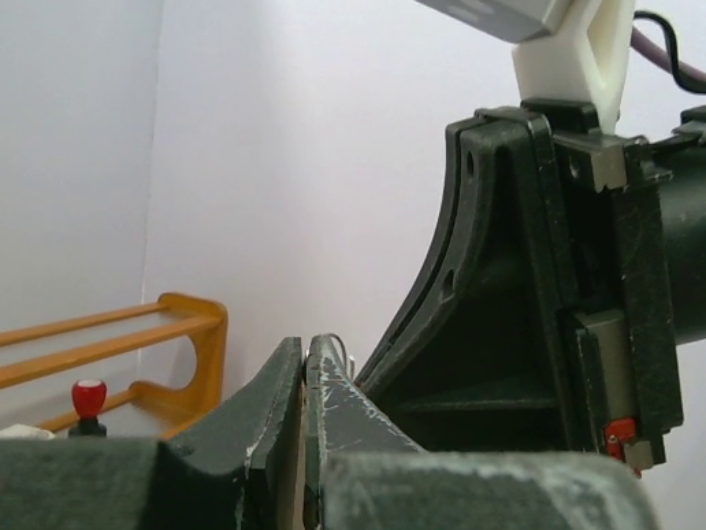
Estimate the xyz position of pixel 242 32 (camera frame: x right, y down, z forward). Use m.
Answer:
(-0.154, -0.325, 0.733)

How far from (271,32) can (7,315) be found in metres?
0.492

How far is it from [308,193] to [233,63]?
22.0 cm

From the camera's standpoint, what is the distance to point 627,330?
132 mm

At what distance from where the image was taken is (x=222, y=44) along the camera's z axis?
74.6 centimetres

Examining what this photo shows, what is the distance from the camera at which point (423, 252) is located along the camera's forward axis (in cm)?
65.9

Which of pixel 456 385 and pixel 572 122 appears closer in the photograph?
pixel 572 122

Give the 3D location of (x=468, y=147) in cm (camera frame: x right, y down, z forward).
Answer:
(3.0, -3.1, 13.9)

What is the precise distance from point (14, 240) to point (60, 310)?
4.54 inches

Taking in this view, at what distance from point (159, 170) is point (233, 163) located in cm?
13.2

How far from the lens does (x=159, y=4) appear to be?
30.30 inches

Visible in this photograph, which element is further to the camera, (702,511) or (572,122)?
(702,511)

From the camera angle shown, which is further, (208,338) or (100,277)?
(100,277)

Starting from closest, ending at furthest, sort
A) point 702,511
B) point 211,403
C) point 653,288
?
1. point 653,288
2. point 702,511
3. point 211,403

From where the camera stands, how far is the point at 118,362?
0.748 metres

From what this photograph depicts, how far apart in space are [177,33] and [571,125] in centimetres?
77.0

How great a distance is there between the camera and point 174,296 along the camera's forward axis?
708 millimetres

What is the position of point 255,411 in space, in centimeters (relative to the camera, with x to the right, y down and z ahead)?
(-1.7, 2.5, 8.9)

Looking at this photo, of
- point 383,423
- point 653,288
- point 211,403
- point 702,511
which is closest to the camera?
point 383,423

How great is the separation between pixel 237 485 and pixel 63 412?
0.746 metres

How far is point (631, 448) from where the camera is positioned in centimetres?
14.0

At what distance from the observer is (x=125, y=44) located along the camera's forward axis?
0.720 m

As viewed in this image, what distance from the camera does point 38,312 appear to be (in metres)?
0.651
